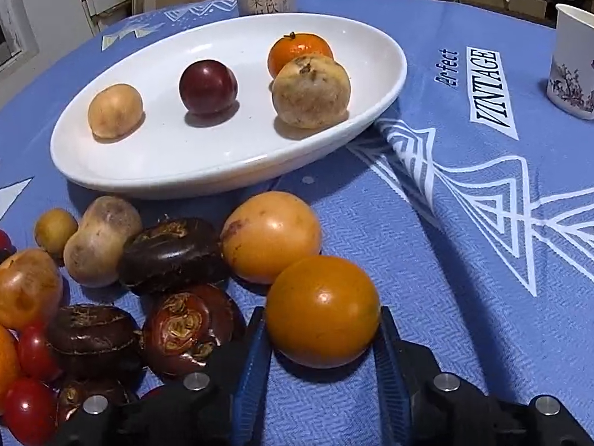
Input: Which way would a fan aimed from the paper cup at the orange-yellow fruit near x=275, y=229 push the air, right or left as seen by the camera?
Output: left
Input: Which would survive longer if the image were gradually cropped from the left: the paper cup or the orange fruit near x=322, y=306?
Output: the paper cup
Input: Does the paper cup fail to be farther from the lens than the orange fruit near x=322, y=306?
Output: no
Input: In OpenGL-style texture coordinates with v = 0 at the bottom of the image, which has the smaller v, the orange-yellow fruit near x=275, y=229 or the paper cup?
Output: the orange-yellow fruit
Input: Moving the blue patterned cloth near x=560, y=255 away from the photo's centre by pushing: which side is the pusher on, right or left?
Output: left
